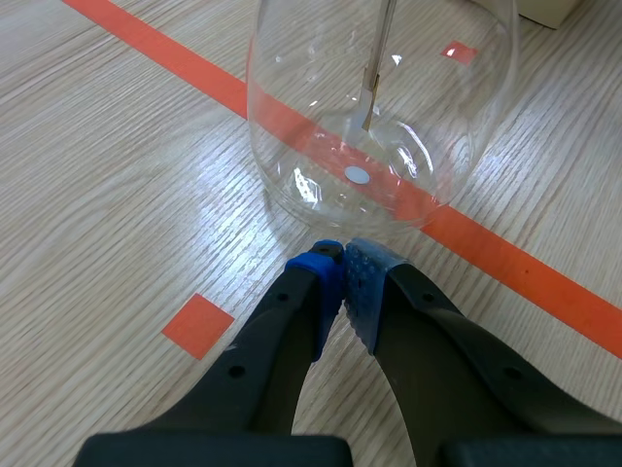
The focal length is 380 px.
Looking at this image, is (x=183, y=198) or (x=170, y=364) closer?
(x=170, y=364)

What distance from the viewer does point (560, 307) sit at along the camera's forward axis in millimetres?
154

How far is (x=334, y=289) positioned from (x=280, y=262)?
0.048 metres

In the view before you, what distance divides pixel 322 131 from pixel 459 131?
72 mm

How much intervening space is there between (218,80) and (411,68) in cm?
11.1

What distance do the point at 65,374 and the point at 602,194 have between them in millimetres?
244

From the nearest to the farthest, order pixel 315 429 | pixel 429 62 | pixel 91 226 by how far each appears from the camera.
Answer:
1. pixel 315 429
2. pixel 91 226
3. pixel 429 62

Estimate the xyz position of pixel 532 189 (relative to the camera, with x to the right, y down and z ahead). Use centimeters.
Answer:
(10.5, -2.5, 18.2)

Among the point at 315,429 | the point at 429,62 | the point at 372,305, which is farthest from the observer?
the point at 429,62

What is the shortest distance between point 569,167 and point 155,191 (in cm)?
20.2

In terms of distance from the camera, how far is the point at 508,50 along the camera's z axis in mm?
232

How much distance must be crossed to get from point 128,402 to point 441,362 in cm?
11.2

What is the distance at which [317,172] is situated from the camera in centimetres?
18.1

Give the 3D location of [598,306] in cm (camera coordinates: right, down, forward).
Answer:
(11.6, 2.7, 15.4)

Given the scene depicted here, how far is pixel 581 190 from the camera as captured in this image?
0.183 meters

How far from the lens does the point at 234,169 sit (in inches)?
7.23

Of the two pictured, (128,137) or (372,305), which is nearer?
(372,305)

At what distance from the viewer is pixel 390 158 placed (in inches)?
7.40

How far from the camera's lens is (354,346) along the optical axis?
14.5cm

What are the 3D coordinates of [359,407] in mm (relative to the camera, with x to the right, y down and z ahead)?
(16, 59, 135)

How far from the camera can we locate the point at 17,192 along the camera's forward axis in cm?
17.5

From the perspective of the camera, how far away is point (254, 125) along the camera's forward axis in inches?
7.69
